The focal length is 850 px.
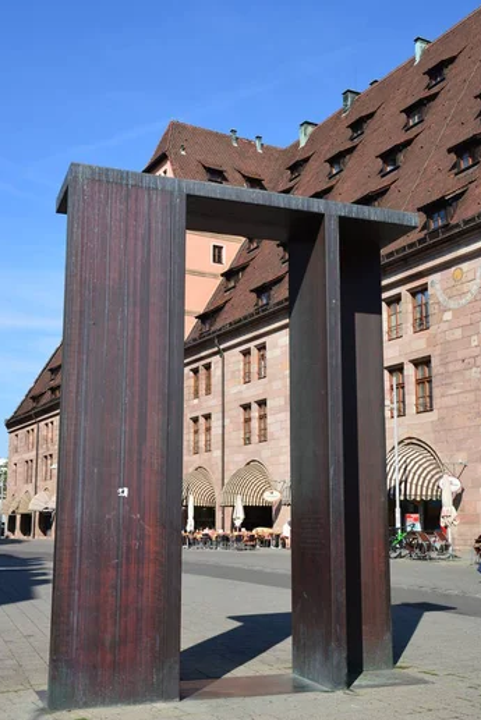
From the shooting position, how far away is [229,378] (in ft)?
144

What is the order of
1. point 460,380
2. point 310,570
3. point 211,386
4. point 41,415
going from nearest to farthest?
point 310,570, point 460,380, point 211,386, point 41,415

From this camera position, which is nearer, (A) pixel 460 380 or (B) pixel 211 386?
(A) pixel 460 380

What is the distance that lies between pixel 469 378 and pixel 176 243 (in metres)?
22.6

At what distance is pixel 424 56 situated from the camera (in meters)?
41.1

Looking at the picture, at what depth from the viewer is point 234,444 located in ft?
141

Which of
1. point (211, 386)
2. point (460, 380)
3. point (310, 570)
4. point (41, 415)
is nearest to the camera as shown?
point (310, 570)

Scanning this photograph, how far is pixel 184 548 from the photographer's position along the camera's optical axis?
40.0m

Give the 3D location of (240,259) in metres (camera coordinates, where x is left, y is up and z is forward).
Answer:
(0.00, 5.80, 49.19)

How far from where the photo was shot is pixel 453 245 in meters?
29.1

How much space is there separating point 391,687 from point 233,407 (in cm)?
3618

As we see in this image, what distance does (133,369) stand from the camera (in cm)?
700

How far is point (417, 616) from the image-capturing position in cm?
1208

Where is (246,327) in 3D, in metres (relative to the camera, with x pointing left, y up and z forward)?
(-0.28, 1.59, 42.25)

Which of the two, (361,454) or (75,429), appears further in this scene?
(361,454)

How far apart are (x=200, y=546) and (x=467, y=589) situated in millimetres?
24466

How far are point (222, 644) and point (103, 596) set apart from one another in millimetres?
3467

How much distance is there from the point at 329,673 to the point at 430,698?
2.76 ft

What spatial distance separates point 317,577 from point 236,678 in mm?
1191

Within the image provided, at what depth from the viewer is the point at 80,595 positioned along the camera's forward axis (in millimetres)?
6476

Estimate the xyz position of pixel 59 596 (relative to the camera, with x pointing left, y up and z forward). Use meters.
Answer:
(1.37, -1.79, 6.41)

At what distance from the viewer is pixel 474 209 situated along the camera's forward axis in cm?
2849

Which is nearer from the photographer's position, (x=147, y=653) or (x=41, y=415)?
(x=147, y=653)
